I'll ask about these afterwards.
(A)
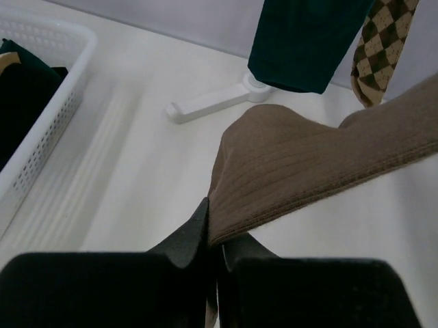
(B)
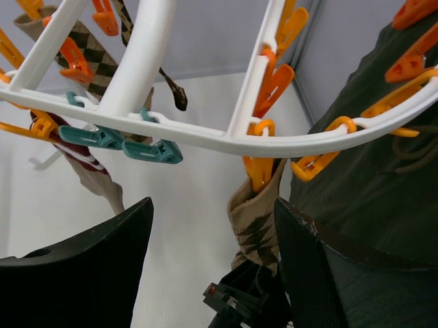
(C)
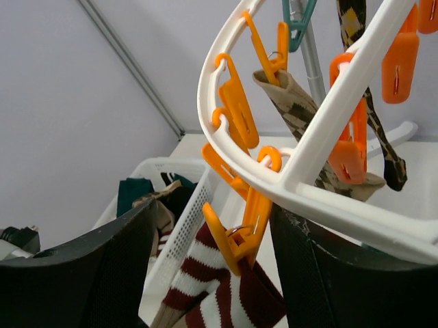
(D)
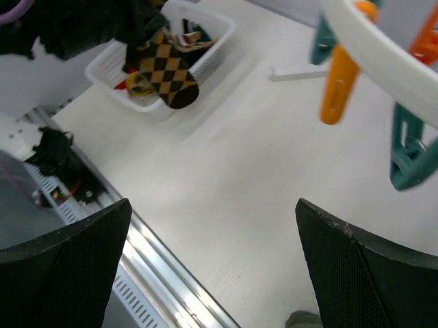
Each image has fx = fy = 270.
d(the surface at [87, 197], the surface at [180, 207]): 0.23 m.
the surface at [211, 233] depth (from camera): 0.55 m.
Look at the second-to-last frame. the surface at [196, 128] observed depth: 0.99 m.
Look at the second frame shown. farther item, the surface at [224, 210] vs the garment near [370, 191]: The surface at [224, 210].
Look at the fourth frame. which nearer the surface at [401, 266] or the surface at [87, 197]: The surface at [401, 266].
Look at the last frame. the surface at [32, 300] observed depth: 0.07 m.
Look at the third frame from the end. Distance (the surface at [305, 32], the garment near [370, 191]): 0.59 m.
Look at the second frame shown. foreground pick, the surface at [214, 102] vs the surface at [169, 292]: The surface at [169, 292].
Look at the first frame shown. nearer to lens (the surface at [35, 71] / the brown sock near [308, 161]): The brown sock near [308, 161].
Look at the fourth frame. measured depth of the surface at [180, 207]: 0.59 m.
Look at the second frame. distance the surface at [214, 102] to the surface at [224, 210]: 0.31 m.
